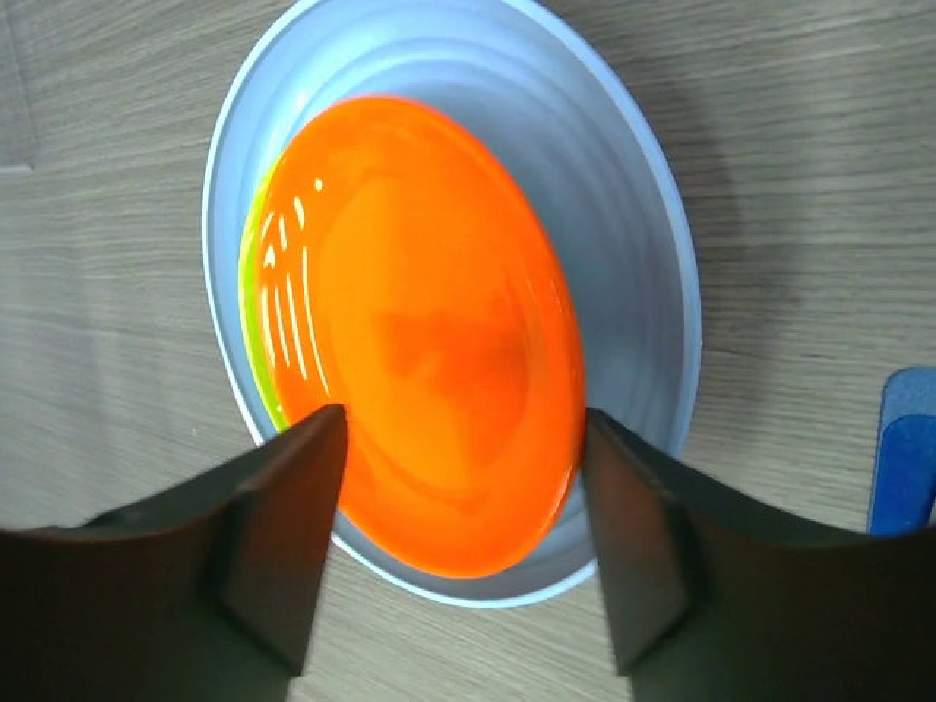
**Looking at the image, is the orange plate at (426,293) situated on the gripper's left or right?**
left

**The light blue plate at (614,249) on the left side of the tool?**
no

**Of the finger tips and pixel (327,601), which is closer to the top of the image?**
the finger tips

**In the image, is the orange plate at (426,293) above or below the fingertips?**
above

